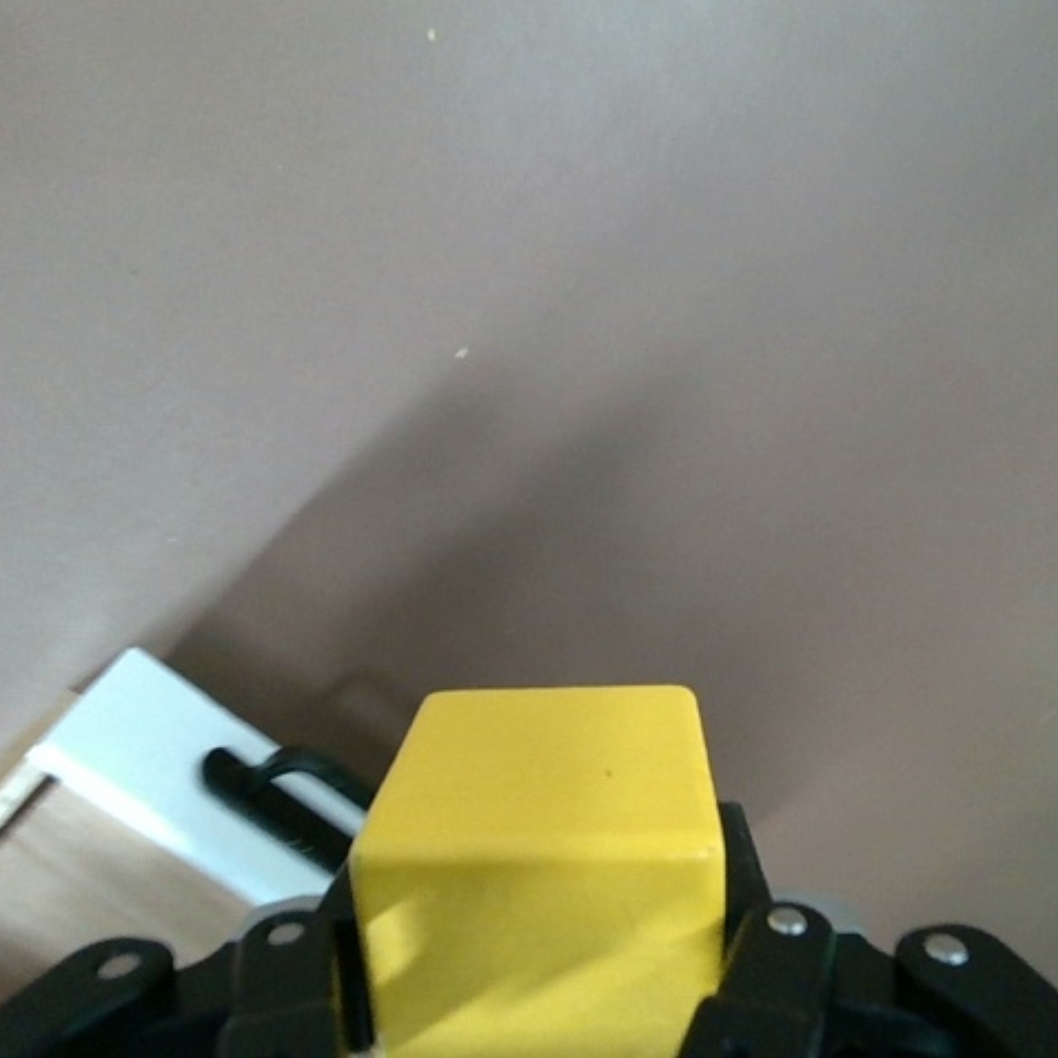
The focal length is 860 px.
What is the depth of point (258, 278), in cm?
43.7
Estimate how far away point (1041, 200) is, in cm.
44.9
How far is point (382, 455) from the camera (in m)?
0.472
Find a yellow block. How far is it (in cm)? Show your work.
Position in the image: (544, 859)
Edge pixels: (349, 871), (724, 871)
Size in the image = 724 - 349 = 375 px
Actual size ~ 5.1 cm
Distance from the camera = focal length * actual size / size in the image = 860 * 5.1 / 375 = 11.7 cm
